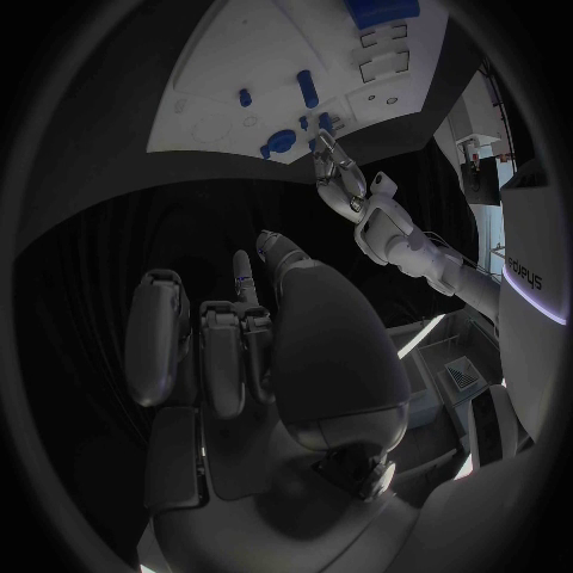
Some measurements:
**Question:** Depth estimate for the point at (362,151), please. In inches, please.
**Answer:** 17.7 inches

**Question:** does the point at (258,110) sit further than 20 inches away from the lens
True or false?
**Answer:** False

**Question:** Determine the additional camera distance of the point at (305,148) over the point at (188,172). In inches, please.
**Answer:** 3.7 inches

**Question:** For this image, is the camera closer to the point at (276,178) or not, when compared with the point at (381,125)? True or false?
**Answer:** False

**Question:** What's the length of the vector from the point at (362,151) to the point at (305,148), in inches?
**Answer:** 10.1 inches

